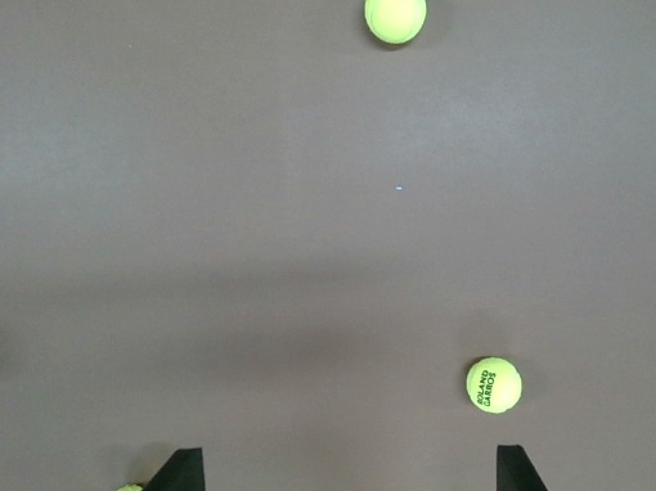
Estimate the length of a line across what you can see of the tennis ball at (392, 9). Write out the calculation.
Real size ≈ 6.8 cm
Edges: (364, 9), (426, 9)
Size in pixels = 426 - 364 = 62 px
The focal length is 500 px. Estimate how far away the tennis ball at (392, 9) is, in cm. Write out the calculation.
Depth = focal length × real size / size in pixels = 500 × 6.8 / 62 = 54.8 cm
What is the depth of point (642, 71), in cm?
59.4
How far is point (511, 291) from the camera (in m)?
0.644
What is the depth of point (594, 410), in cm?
67.3
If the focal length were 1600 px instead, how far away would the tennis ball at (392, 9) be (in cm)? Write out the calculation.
Depth = focal length × real size / size in pixels = 1600 × 6.8 / 62 = 175.5 cm
